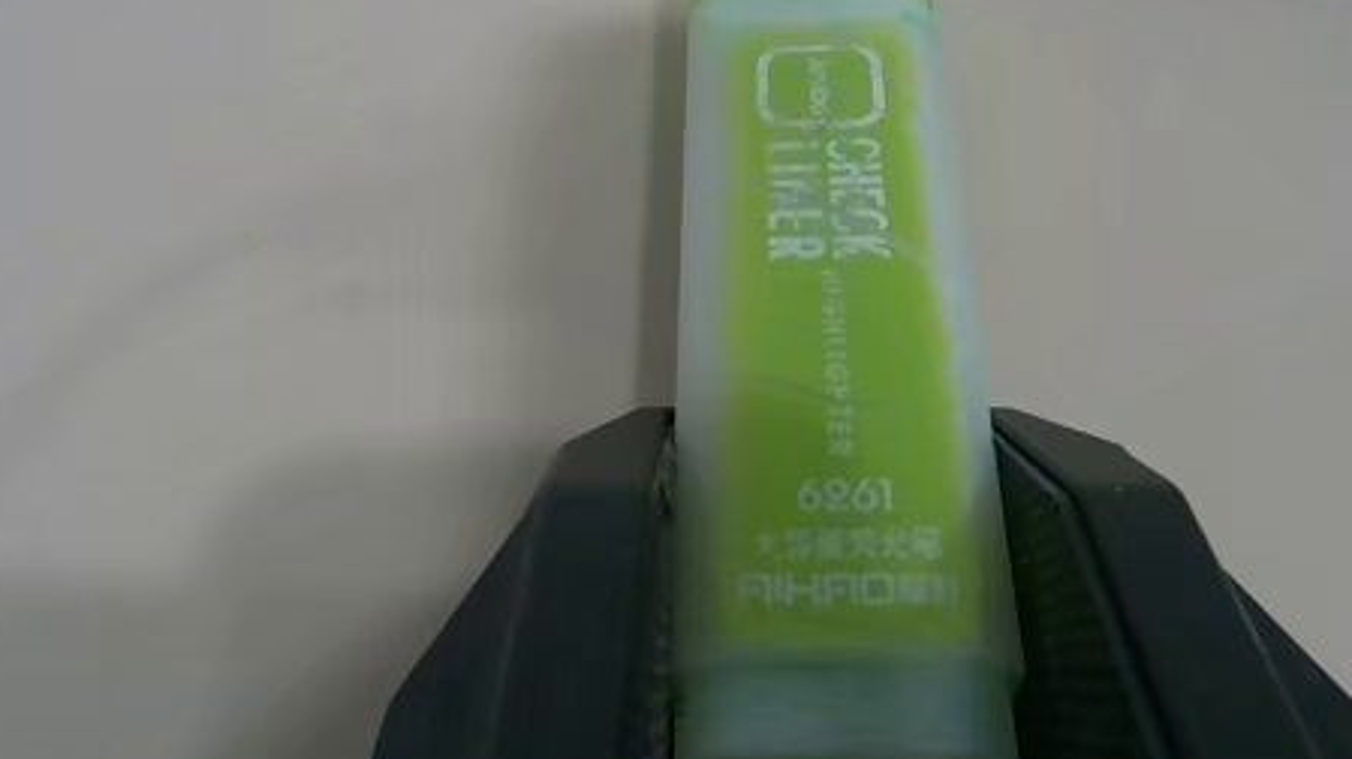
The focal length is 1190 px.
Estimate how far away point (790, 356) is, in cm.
9.1
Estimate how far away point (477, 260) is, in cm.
12.5
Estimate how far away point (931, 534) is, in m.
0.08
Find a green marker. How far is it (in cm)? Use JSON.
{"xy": [847, 649], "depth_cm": 7.9}
